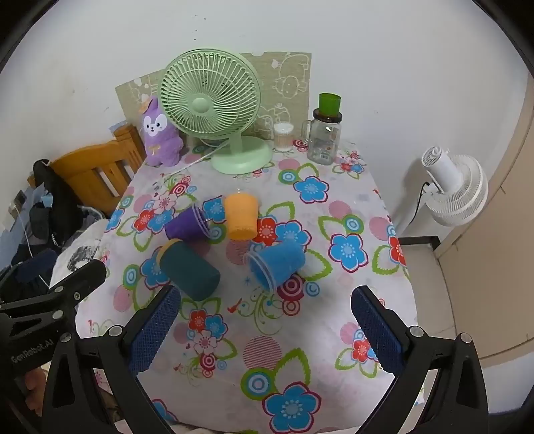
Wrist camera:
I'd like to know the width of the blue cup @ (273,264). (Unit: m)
Roughly 0.057 meters

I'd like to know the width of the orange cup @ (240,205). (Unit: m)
Roughly 0.059 meters

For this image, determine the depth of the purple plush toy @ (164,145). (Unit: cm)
Roughly 51.2 centimeters

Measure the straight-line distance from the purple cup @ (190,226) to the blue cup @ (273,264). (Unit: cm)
Roughly 17.0 centimeters

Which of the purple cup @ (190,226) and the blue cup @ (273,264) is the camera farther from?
The purple cup

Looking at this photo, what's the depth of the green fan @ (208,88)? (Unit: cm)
Roughly 29.6 centimeters

